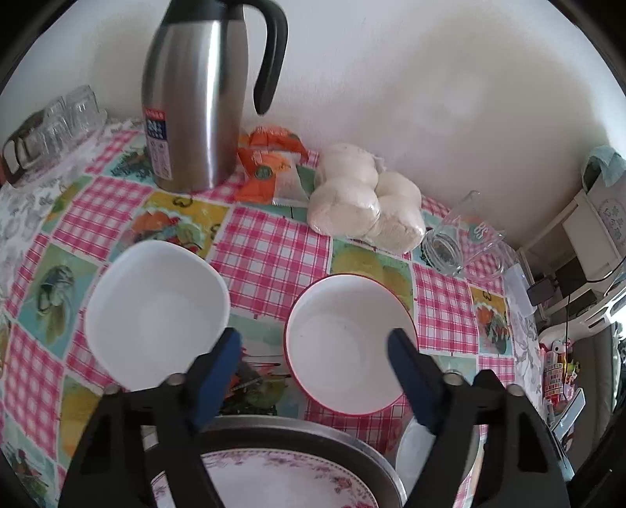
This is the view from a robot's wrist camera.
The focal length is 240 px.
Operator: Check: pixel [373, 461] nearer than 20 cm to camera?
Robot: yes
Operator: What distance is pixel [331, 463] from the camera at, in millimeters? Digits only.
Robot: 121
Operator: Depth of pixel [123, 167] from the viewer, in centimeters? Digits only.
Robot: 25.2
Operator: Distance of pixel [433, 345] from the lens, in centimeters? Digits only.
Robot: 25.5
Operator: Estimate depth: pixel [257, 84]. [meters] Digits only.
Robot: 0.164
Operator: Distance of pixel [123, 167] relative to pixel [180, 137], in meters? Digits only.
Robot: 0.155
